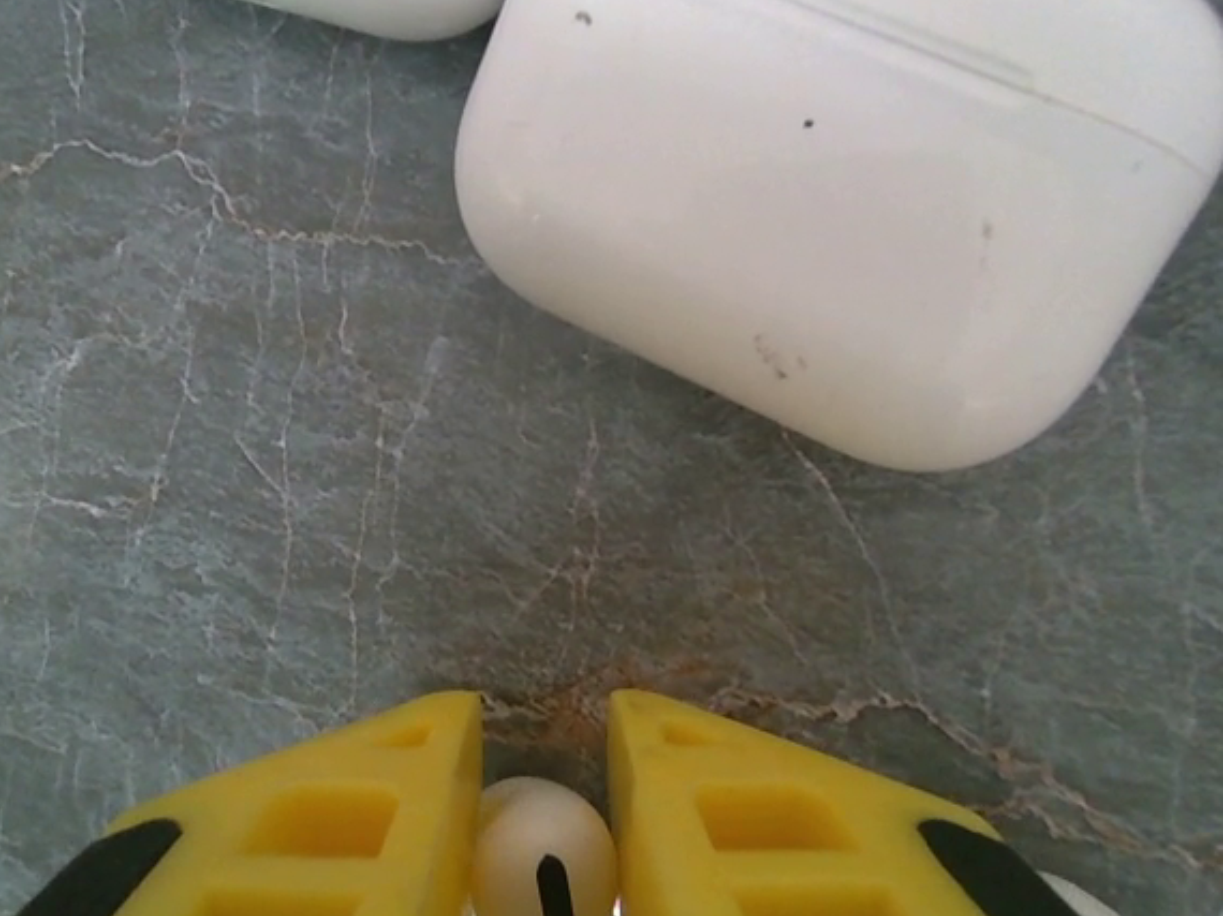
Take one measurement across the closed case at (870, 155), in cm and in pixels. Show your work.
Physical size ≈ 5.7 cm
Endpoints: (502, 8), (1160, 271)
Size in the image = √((1160 − 502)² + (271 − 8)²) = 709 px
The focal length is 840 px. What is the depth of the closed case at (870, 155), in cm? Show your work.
Depth = focal length × physical size ÷ size in the image = 840 × 5.7 ÷ 709 = 6.8 cm
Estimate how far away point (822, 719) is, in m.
0.09
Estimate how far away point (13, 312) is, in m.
0.11
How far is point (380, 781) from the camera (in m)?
0.07
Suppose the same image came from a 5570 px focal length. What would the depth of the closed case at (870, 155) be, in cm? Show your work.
Depth = focal length × physical size ÷ size in the image = 5570 × 5.7 ÷ 709 = 44.8 cm
